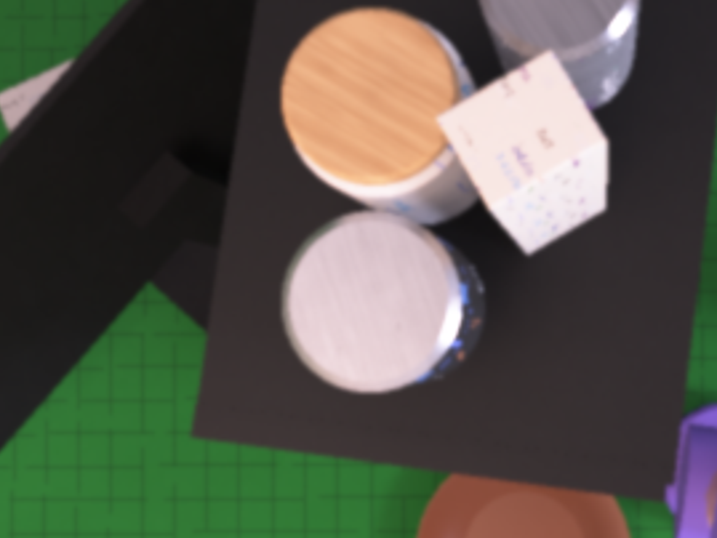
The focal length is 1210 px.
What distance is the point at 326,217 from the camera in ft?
2.027

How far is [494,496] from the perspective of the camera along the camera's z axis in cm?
113.0

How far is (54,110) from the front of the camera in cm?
75.3

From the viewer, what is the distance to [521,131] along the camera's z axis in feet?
1.303

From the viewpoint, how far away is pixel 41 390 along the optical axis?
1.089 m

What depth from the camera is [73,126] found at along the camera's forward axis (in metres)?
0.786

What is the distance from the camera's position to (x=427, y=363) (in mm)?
495

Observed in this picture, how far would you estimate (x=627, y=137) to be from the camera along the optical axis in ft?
1.936
